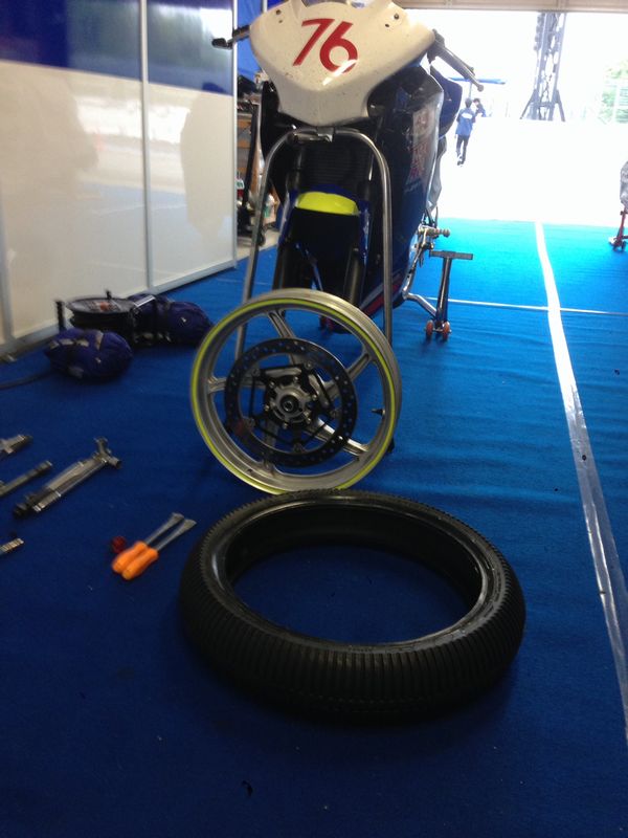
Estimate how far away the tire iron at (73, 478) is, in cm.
178.3
